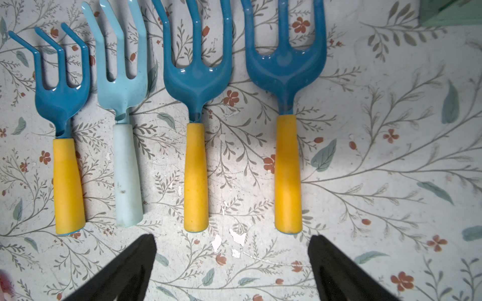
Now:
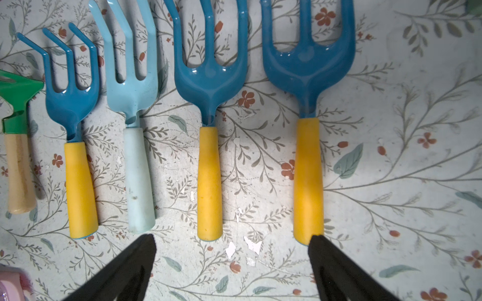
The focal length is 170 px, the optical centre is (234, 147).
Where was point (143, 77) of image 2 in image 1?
[133, 76]
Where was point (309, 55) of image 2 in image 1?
[287, 58]
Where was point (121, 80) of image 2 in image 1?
[112, 79]
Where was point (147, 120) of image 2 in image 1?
[137, 117]
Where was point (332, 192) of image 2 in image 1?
[310, 184]
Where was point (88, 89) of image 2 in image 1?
[79, 87]
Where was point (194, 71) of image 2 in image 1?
[183, 71]
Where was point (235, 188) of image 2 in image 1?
[220, 182]
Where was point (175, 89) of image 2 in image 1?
[164, 88]
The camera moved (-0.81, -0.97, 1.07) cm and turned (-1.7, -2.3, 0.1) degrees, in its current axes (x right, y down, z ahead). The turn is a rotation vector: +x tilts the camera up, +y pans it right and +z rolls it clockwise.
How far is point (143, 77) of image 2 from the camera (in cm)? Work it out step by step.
Match in image 1: (133, 76)
Lens distortion: small
Corrected for the turn = (133, 76) rotated by (1.7, 2.3, -0.1) degrees = (141, 72)
Disparity in y = 72 - 77 = -5 px, too small to triangulate
Depth by eye ≈ 18.5 cm
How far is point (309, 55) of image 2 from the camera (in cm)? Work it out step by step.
Match in image 1: (287, 58)
Lens distortion: small, but non-square pixels can throw off triangulation
Depth by eye ≈ 14.4 cm
